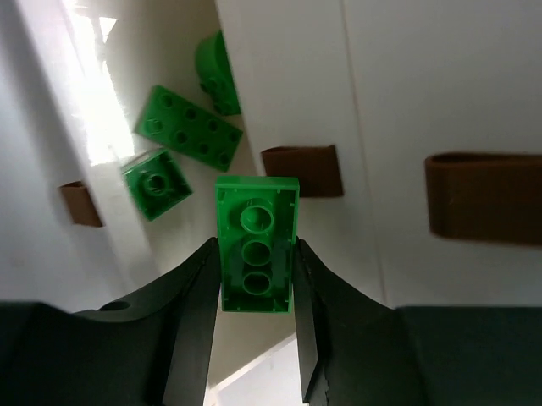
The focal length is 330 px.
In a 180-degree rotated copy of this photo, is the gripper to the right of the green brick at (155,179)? No
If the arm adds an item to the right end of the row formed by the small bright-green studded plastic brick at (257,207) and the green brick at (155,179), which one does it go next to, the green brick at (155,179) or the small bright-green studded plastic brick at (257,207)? The small bright-green studded plastic brick
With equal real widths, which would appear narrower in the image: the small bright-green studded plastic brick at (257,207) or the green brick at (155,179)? The green brick
